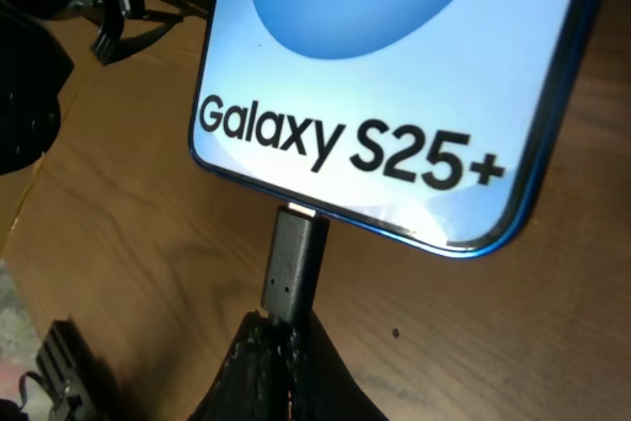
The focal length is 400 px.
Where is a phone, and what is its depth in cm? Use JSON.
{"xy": [384, 89], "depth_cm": 7.0}
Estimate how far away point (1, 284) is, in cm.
80.6
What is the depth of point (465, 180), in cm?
6.3
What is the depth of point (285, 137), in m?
0.08
